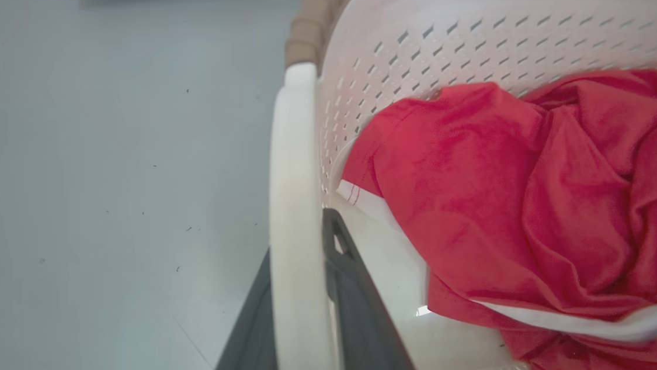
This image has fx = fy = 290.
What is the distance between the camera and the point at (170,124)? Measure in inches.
I'd say 9.0 inches.

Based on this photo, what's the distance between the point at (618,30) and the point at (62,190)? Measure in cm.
Roughly 40.7 centimeters.

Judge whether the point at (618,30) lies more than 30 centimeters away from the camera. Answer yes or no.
no

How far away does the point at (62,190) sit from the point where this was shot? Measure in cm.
22.0 centimeters from the camera.

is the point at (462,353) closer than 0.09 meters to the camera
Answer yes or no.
no

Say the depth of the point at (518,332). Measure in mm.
Somewhere near 183 millimeters.

